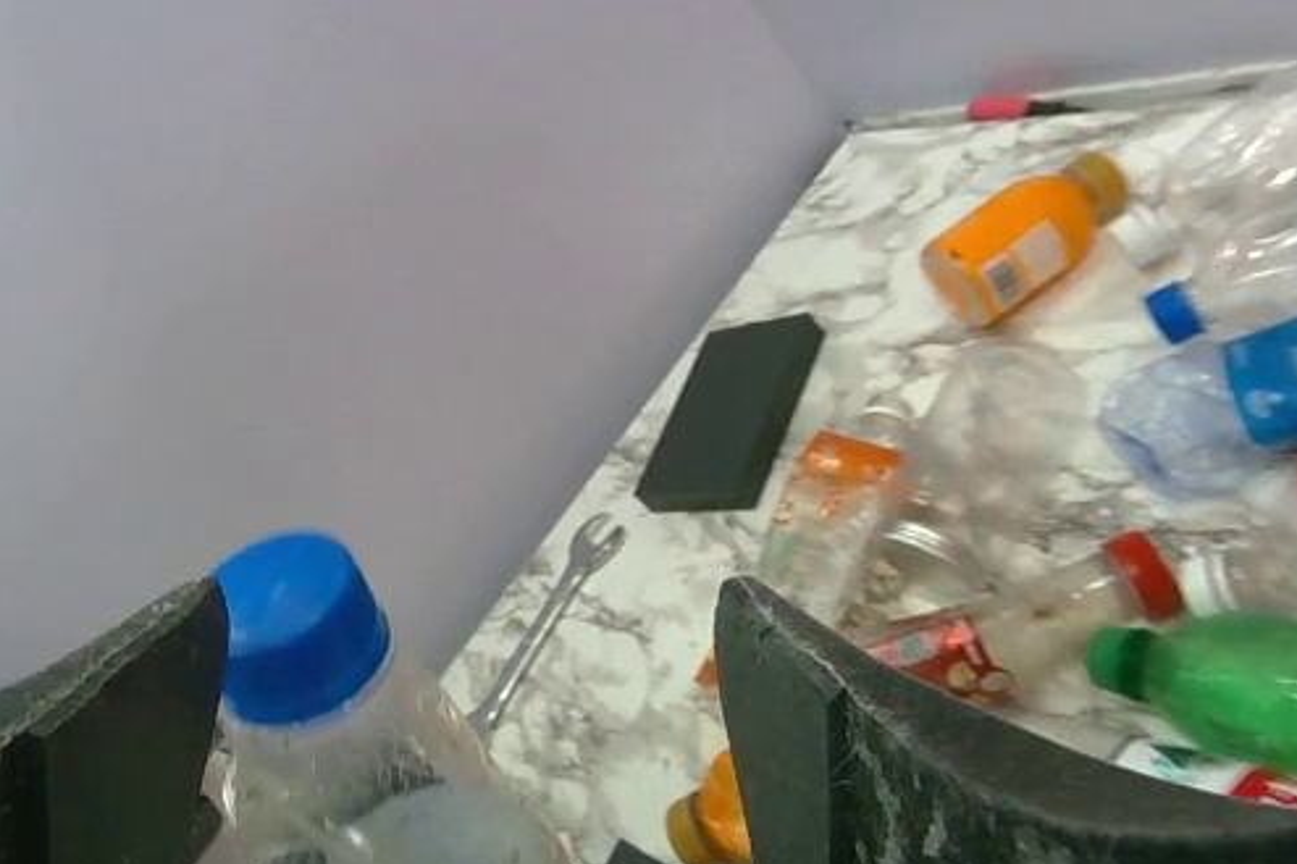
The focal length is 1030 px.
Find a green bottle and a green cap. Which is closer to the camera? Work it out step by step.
Green bottle: at (1248, 681), depth ≈ 38.3 cm
Green cap: at (1119, 649), depth ≈ 44.4 cm
Compare the depths: 38.3 < 44.4
Answer: green bottle
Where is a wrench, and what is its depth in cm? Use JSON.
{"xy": [594, 544], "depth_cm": 80.7}
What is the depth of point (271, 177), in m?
0.753
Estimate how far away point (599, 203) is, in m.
0.875
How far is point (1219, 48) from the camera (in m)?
0.646
